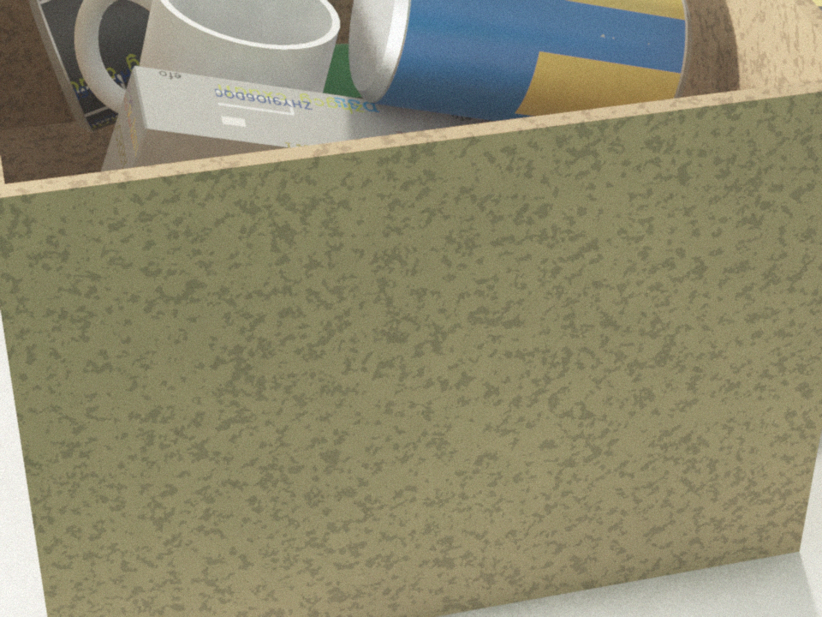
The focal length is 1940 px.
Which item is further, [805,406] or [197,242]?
[805,406]

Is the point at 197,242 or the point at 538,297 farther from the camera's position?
the point at 538,297

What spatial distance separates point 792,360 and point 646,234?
9.3 cm

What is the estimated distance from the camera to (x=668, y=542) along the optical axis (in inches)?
30.18

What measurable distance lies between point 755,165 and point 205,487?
22.3cm

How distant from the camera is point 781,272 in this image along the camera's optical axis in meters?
0.696

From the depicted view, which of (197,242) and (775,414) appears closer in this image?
(197,242)

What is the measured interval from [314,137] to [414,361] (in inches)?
3.93

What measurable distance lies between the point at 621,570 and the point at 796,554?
76mm

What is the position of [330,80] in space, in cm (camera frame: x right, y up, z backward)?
(-4.0, 11.3, -96.9)

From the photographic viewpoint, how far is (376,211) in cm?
63.5

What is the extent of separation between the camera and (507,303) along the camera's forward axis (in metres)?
0.673

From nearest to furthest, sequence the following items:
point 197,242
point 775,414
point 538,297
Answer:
point 197,242
point 538,297
point 775,414

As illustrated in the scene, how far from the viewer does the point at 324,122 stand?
0.731 m

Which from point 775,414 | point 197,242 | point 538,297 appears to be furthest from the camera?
point 775,414

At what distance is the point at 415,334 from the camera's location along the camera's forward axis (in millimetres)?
671

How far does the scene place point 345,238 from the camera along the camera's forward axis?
63.9 centimetres

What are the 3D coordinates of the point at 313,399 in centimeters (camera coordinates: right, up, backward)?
(-3.4, -3.2, -67.7)

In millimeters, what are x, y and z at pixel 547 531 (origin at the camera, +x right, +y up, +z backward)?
(52, -86, -746)

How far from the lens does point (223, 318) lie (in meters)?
0.646

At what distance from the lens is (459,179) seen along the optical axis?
25.04 inches

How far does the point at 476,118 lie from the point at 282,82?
0.078 metres

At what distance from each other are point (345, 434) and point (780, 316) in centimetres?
16.5
